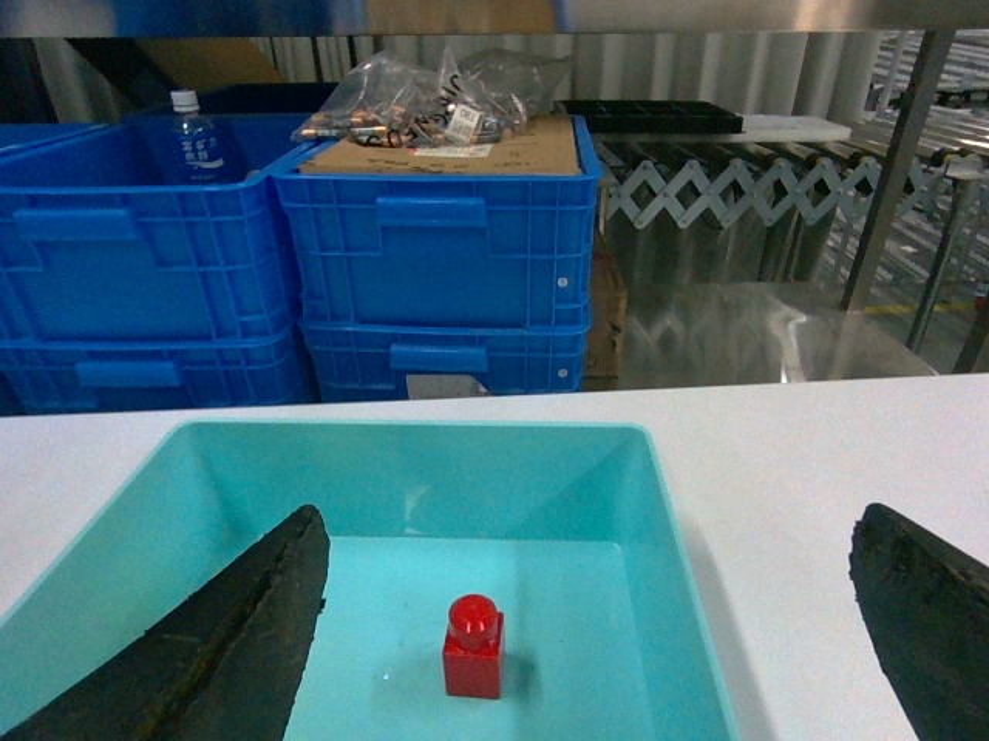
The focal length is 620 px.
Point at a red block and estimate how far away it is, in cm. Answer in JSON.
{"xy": [475, 646], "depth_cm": 32.6}
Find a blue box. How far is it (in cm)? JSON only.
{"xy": [665, 511], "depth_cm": 33.1}
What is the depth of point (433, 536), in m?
0.447
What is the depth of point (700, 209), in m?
1.490
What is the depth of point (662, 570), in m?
0.332
